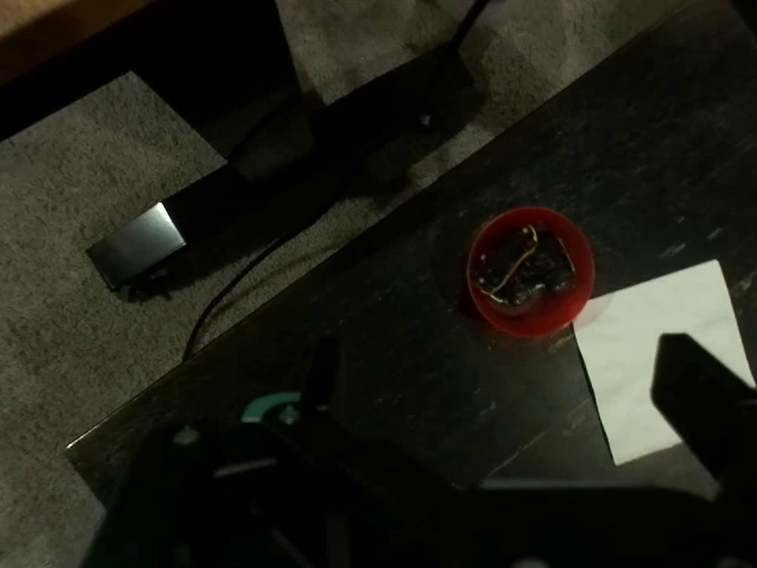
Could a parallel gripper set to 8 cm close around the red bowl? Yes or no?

No.

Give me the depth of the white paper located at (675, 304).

58.7 cm.

